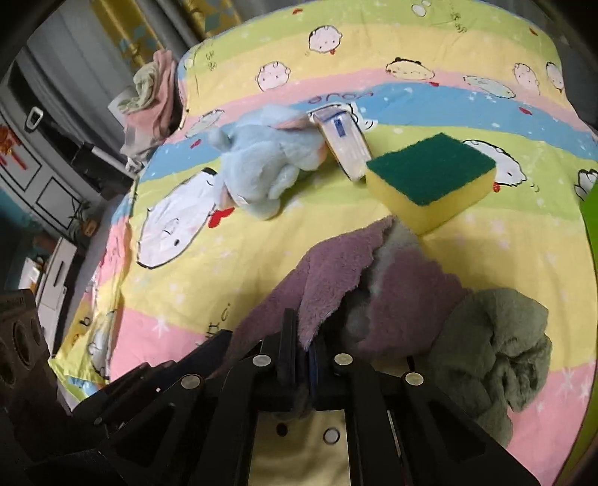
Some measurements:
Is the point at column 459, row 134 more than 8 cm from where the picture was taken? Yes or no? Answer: yes
